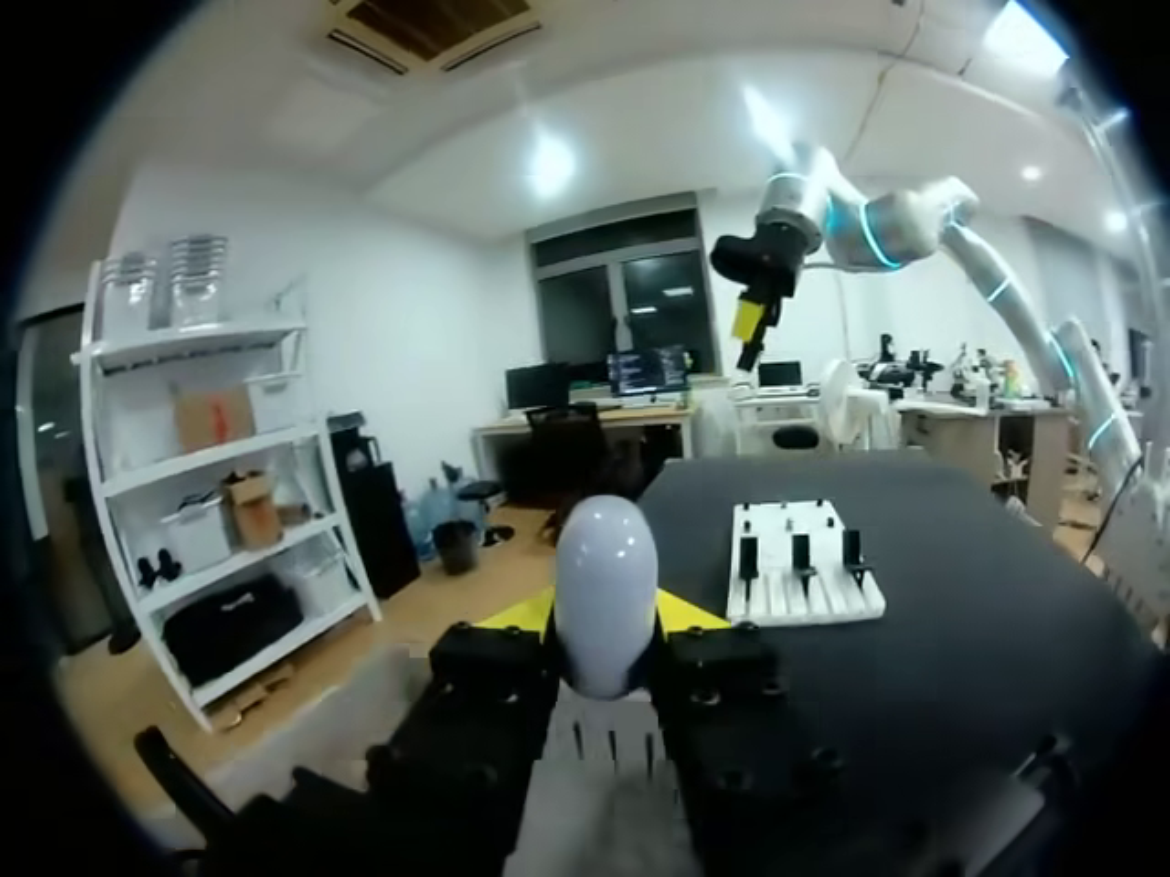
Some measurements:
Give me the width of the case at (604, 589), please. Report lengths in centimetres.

2.5 centimetres

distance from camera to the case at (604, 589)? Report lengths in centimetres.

8.4 centimetres

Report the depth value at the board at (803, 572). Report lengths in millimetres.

334 millimetres

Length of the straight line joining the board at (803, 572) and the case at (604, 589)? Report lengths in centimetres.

33.5 centimetres

